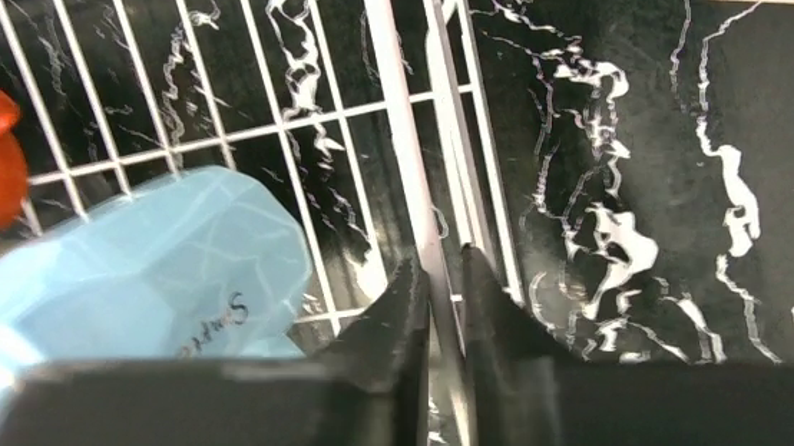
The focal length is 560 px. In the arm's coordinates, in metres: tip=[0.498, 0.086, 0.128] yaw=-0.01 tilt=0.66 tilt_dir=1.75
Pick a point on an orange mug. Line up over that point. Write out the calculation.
Orange mug: at (9, 164)
Going straight down, the gripper lands at: (488, 171)
Error right in the image ≈ -0.202 m
Error up in the image ≈ 0.010 m
Image right, in the arm's axes = (cos(yaw), sin(yaw)) = (cos(-0.01), sin(-0.01)) = (1.000, -0.010)
Image up, in the arm's axes = (-sin(yaw), cos(yaw)) = (0.010, 1.000)
Move = error right × image right + error up × image up = -0.202 × (1.000, -0.010) + 0.010 × (0.010, 1.000) = (-0.202, 0.012) m
Goal = tip + move = (0.498, 0.086) + (-0.202, 0.012) = (0.296, 0.098) m
Length of the move = √((-0.202)² + 0.012²) = 0.202 m
Lined up before the move (within 0.02 m)? 0.202 ≥ 0.02, so no
